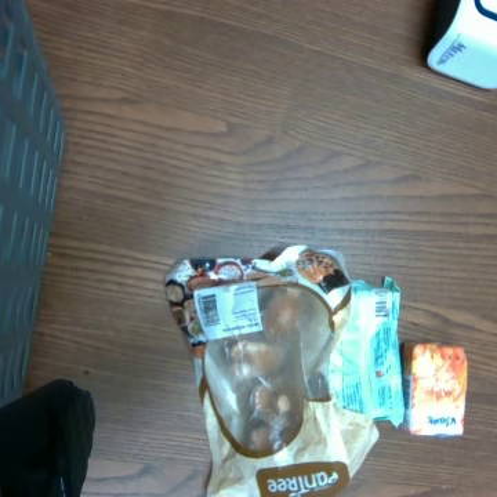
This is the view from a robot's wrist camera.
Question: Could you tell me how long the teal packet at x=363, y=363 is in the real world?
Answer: 10.9 centimeters

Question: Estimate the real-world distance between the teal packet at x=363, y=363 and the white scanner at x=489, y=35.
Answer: 30.0 centimeters

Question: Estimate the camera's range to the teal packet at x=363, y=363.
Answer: 37.4 centimeters

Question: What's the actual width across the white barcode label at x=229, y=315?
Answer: 4.6 centimeters

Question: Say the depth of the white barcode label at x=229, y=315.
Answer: 34.0 centimeters

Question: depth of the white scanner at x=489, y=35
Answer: 38.2 centimeters

